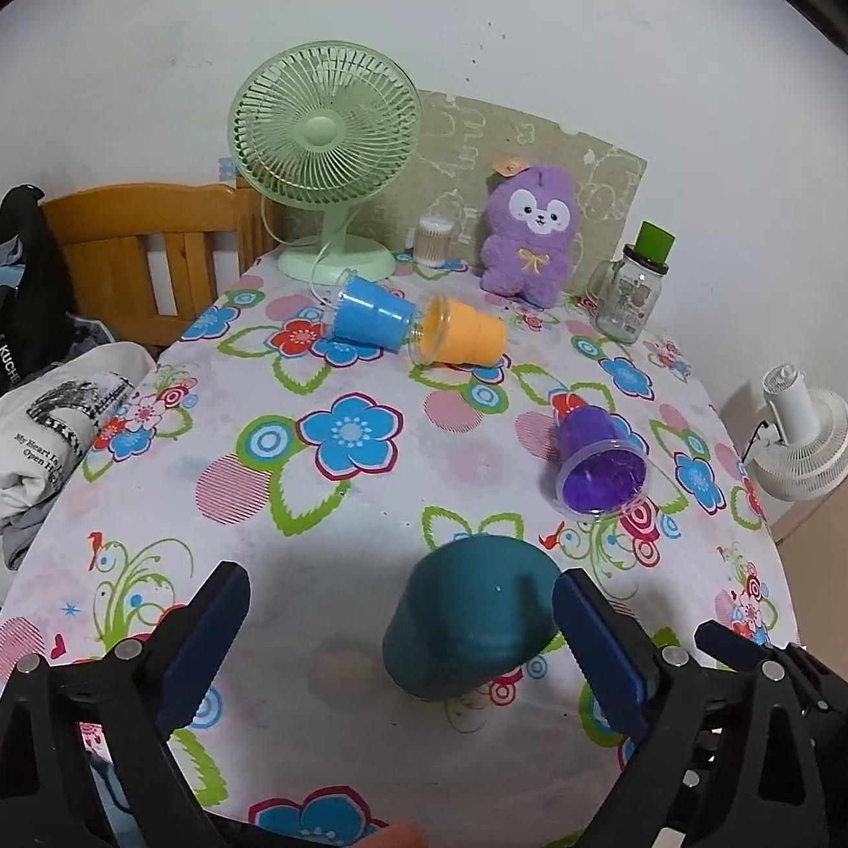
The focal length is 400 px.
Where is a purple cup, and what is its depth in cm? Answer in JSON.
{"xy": [603, 475], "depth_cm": 31.8}
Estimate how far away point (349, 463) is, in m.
0.303
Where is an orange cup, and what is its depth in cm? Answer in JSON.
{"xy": [454, 334], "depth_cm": 35.7}
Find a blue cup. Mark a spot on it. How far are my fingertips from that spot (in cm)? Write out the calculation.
Where the fingertips would meet: pixel (396, 559), depth ≈ 13.1 cm
Blue cup: pixel (367, 313), depth ≈ 36.8 cm
Ahead = object depth - fingertip depth = 36.8 - 13.1 = 23.7 cm
Right of the fingertips ≈ -2.9 cm
Down from the fingertips ≈ -17.0 cm
Straight-line distance = √(ahead² + right² + down²) = √(23.7² + (-2.9)² + (-17.0)²) = 29.3 cm
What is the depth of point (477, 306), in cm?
51.0
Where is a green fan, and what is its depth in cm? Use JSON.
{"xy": [323, 124], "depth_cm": 30.2}
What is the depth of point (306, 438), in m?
0.312
